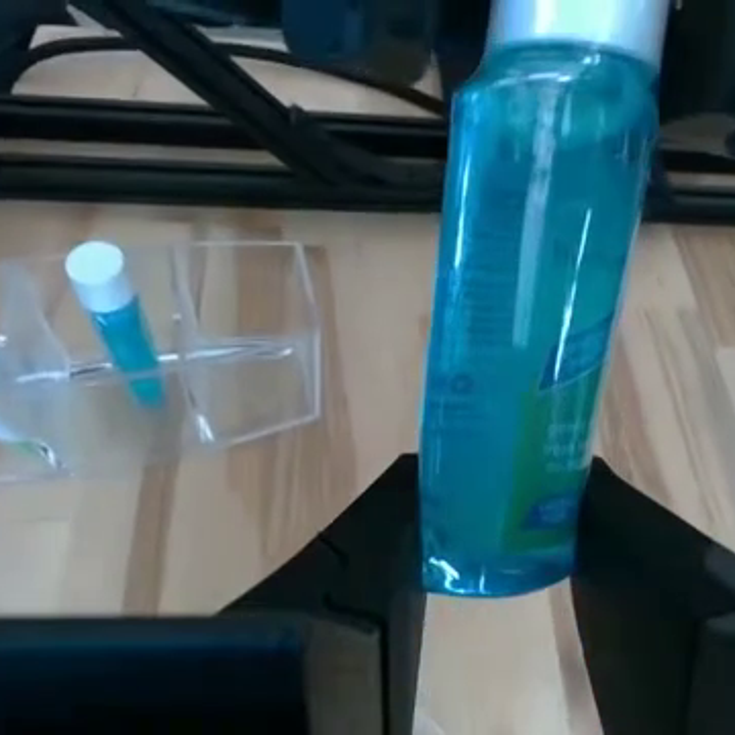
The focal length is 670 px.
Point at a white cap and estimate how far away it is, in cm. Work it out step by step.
Position in the image: (96, 264)
Endpoints: (85, 244), (115, 308)
Size in the image = sqrt((115 - 85)**2 + (308 - 244)**2) = 71 px
Physical size ~ 2.9 cm
Distance = focal length * physical size / size in the image = 670 * 2.9 / 71 = 27.4 cm
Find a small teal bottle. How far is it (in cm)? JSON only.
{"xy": [556, 105], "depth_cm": 7.1}
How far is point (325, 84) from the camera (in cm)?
49.5
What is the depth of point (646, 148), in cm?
7.6
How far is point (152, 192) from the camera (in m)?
0.409
